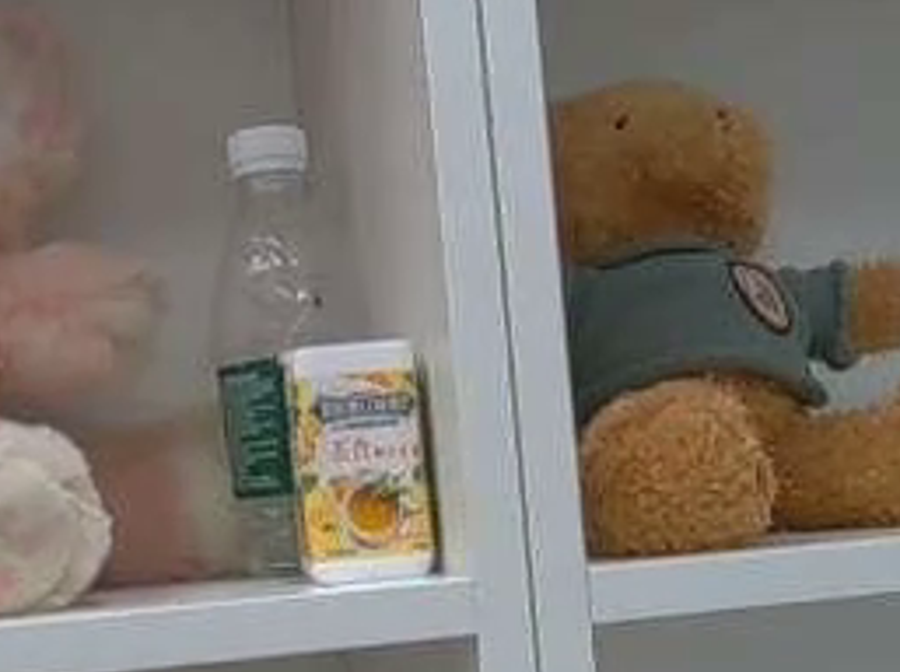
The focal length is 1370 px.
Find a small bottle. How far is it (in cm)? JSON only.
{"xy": [358, 397], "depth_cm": 45.4}
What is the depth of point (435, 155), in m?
0.428
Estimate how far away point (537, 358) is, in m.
0.430
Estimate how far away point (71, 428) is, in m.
0.604
